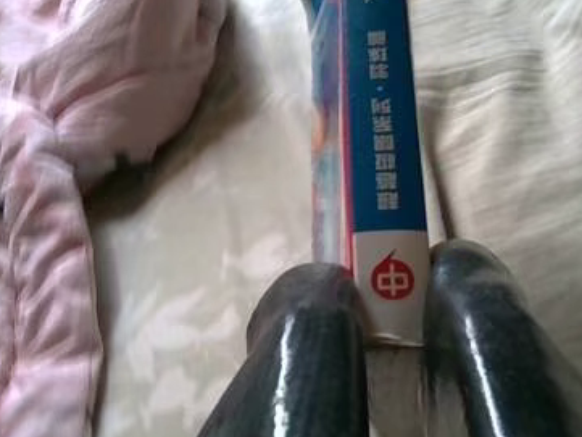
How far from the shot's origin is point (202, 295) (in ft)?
1.166

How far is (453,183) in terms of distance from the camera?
0.333 meters

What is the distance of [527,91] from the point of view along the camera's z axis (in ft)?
1.190

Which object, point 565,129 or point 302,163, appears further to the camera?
point 302,163

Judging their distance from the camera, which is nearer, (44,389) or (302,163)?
(44,389)

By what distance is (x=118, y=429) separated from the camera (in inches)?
12.27

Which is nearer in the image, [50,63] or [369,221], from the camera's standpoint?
[369,221]

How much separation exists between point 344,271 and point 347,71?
0.041 metres

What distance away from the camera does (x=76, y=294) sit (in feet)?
1.209

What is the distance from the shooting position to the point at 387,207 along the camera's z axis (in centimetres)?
9.7

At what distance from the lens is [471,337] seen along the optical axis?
6.8 centimetres

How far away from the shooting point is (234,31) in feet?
1.900

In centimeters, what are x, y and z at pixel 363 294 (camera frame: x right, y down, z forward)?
(1.0, 1.1, 9.1)

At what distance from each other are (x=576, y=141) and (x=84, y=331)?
278 mm

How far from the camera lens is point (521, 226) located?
0.958 feet

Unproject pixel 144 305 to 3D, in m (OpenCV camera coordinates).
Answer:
(-0.083, 0.050, 0.371)

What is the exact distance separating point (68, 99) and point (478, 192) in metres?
0.299

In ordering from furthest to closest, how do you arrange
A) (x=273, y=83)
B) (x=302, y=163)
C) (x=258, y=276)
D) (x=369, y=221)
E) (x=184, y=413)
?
1. (x=273, y=83)
2. (x=302, y=163)
3. (x=258, y=276)
4. (x=184, y=413)
5. (x=369, y=221)

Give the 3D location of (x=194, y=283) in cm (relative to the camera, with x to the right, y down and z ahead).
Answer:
(-5.5, 3.7, 36.6)

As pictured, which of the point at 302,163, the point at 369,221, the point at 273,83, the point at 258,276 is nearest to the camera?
the point at 369,221

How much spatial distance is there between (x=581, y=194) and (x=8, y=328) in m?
0.309

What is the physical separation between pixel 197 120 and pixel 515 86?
0.236 metres
